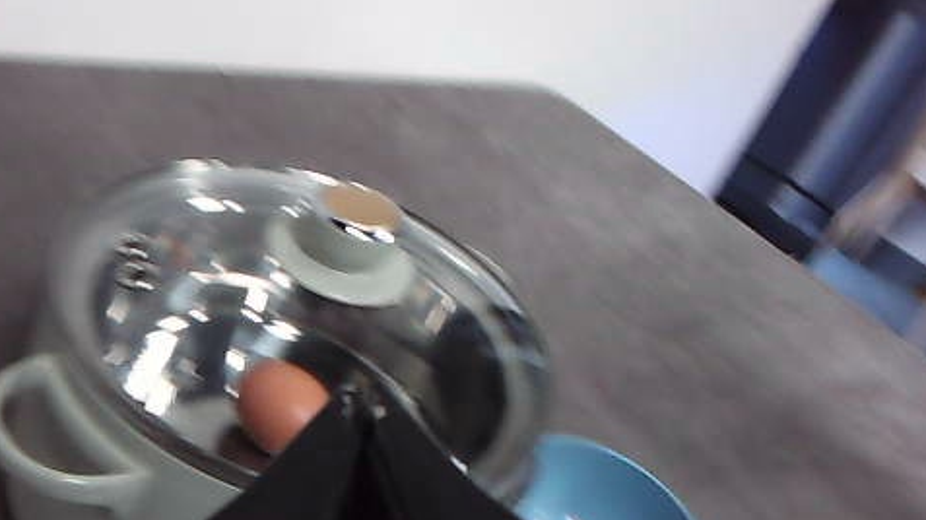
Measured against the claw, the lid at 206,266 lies left.
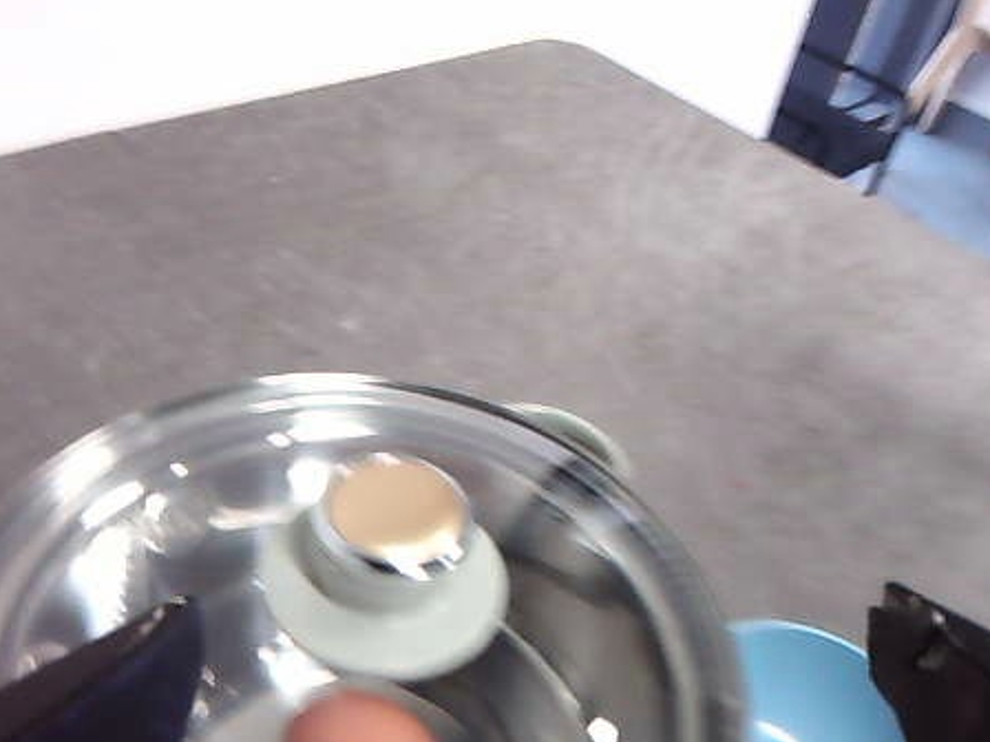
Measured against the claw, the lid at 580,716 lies right.
